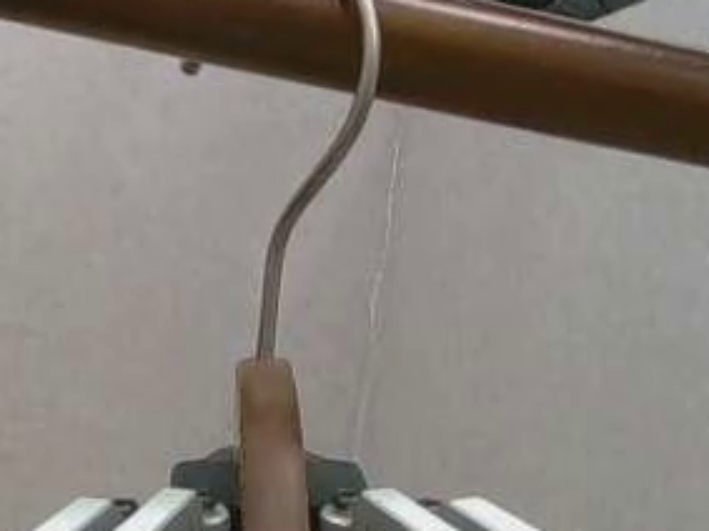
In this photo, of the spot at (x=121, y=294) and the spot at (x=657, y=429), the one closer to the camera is the spot at (x=657, y=429).
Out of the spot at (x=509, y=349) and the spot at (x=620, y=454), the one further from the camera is the spot at (x=509, y=349).
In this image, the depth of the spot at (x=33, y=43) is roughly 6.1 feet.
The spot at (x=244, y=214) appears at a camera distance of 6.8 feet.
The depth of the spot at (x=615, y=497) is 5.0 feet.
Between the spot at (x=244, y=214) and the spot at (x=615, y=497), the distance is 3.1 feet.
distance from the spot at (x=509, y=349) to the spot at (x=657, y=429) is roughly 1.2 feet
